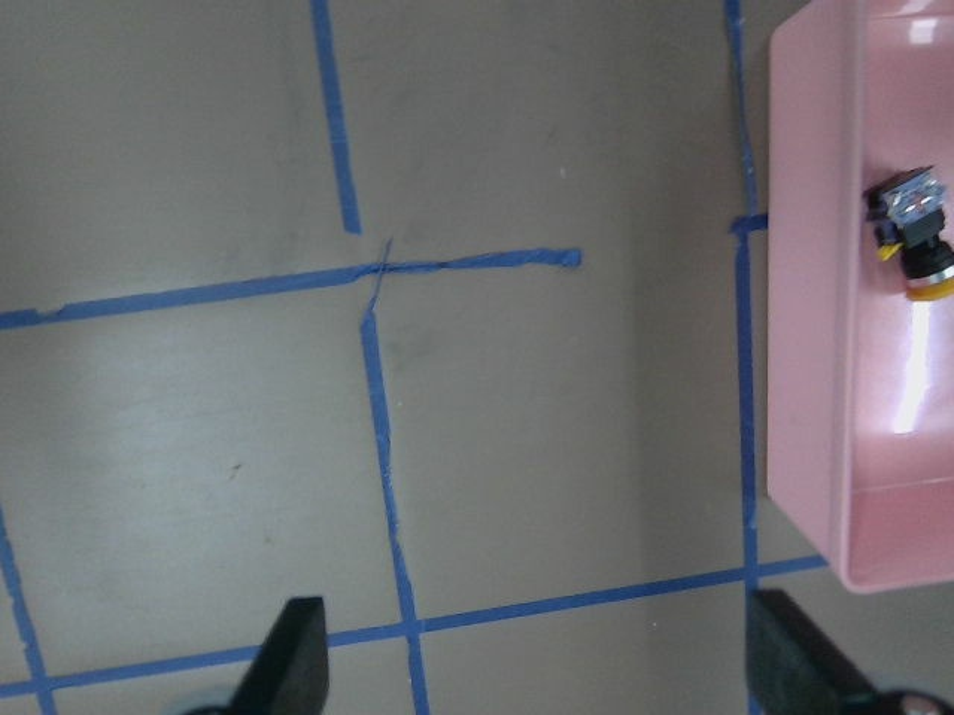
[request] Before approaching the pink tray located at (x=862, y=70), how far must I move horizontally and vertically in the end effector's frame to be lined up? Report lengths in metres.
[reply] Right: 0.164 m and up: 0.175 m.
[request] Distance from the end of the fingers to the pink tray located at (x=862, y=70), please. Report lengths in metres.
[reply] About 0.300 m.
